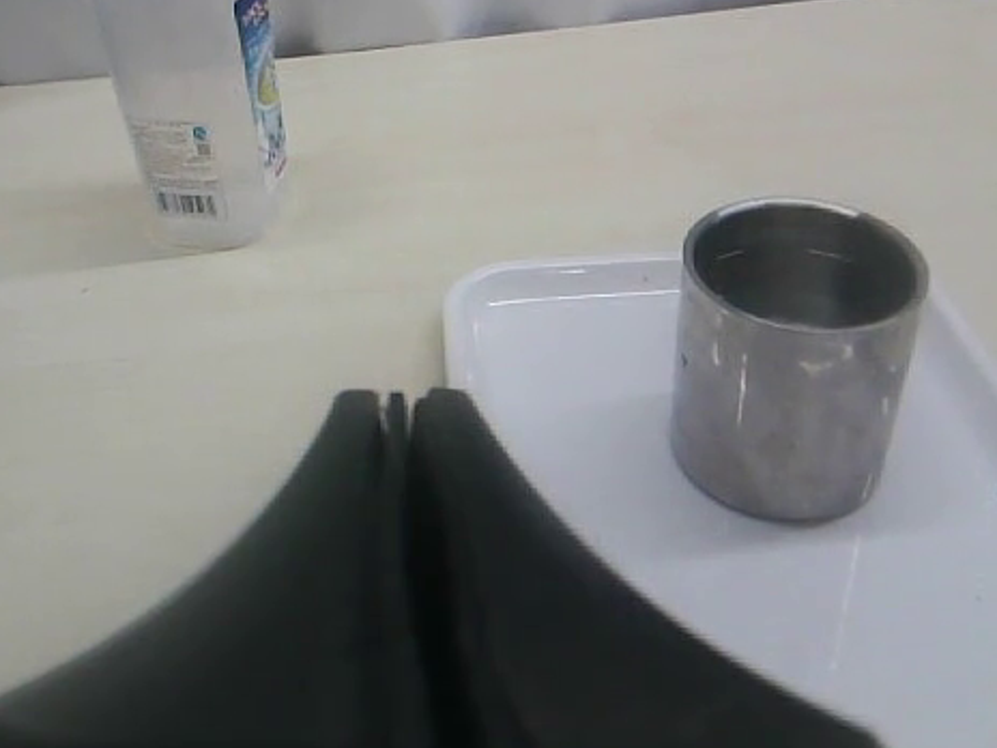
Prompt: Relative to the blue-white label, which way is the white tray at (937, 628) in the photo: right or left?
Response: right

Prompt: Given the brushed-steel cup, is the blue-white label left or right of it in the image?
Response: left

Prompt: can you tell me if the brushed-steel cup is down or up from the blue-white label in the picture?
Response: down

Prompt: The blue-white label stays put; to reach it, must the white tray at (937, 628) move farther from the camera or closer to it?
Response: farther

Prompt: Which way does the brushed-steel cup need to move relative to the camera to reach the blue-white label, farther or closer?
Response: farther

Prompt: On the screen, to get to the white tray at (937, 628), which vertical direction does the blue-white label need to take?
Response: down

